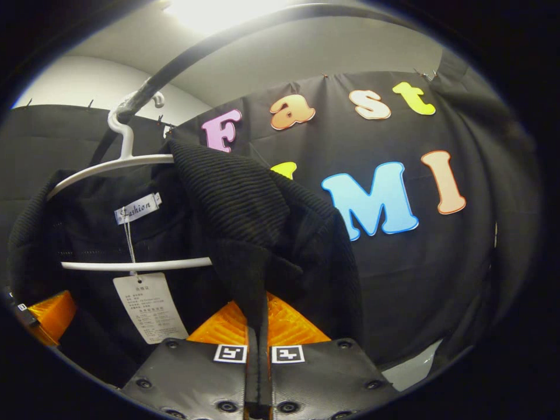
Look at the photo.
1. Tell me the distance from the camera to the surface at 392,236. Use a full sentence.
The distance between the lens and the surface at 392,236 is 23.6 inches.
2. Tell me the distance from the camera to the surface at 283,354. Use a full sentence.
The distance between the lens and the surface at 283,354 is 2.2 inches.
3. Tell me the distance from the camera to the surface at 220,87. Use a full sentence.
The distance between the lens and the surface at 220,87 is 68.8 inches.
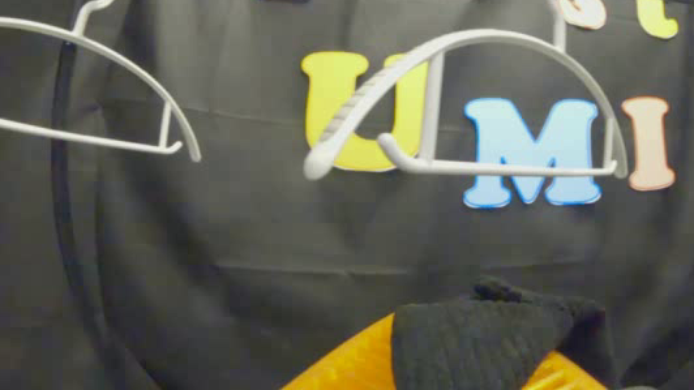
4. Tell me the distance from the camera to the surface at 380,51. Use a full sentence.
The distance between the lens and the surface at 380,51 is 37.3 inches.
5. Tell me the distance from the camera to the surface at 227,72. Use a full sentence.
The distance between the lens and the surface at 227,72 is 36.7 inches.
6. Tell me the distance from the camera to the surface at 566,285. Use a full sentence.
The distance between the lens and the surface at 566,285 is 34.6 inches.
